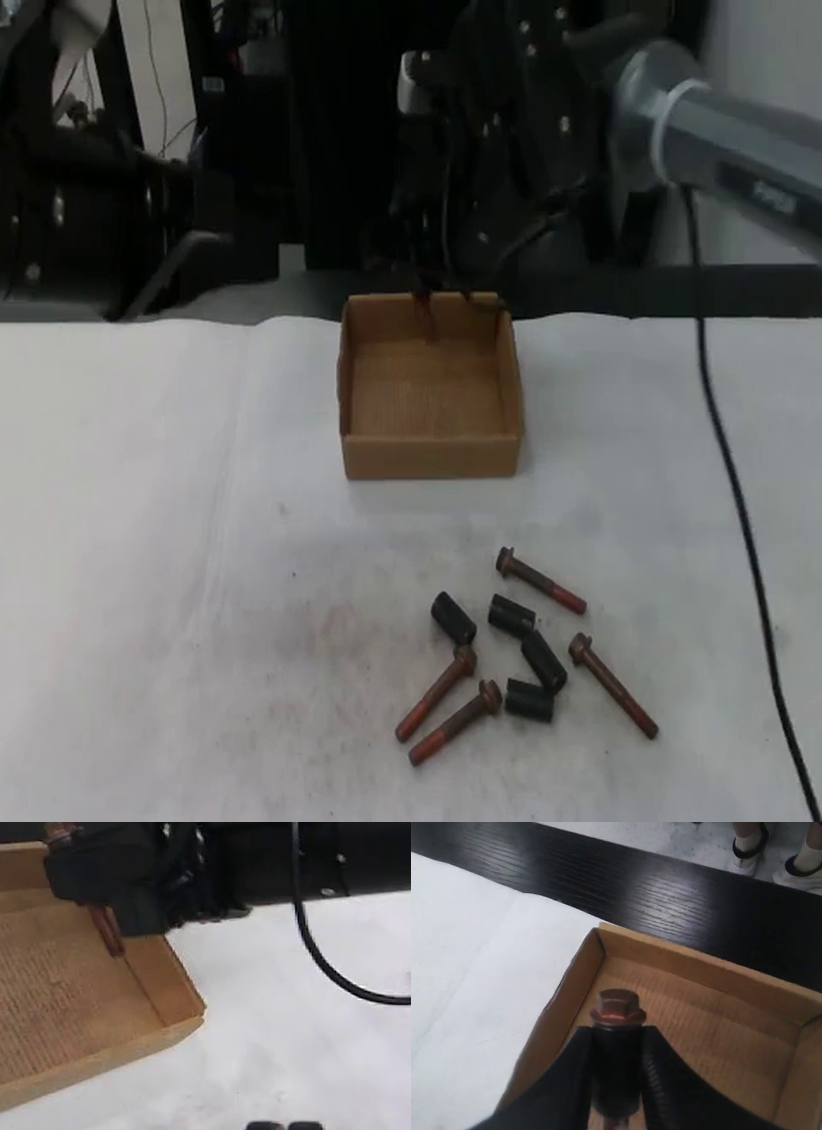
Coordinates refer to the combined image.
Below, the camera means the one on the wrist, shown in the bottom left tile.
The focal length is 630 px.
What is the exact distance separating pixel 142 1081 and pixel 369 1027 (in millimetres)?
233

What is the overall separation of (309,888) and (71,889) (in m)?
0.115

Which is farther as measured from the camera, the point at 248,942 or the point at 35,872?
the point at 248,942

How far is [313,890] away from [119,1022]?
203 millimetres

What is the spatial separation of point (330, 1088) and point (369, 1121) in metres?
0.041

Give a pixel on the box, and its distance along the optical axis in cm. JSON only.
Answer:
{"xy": [78, 1071], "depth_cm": 37.2}

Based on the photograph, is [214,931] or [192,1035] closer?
[192,1035]

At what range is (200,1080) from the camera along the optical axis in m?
0.440

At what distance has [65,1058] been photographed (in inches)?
15.74

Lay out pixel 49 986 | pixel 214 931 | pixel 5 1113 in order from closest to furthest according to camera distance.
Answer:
pixel 5 1113, pixel 49 986, pixel 214 931

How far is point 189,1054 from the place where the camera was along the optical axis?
44.8 cm

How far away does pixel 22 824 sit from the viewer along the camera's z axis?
0.497 metres

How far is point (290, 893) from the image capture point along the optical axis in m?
0.274

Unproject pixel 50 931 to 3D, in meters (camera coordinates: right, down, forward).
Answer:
(-0.104, -0.030, 0.450)

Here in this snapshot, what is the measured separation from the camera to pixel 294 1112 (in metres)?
0.461

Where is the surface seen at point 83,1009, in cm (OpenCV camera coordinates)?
(-7.9, 2.2, 42.5)

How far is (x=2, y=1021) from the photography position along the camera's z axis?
395 millimetres

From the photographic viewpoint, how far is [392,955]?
0.637 metres
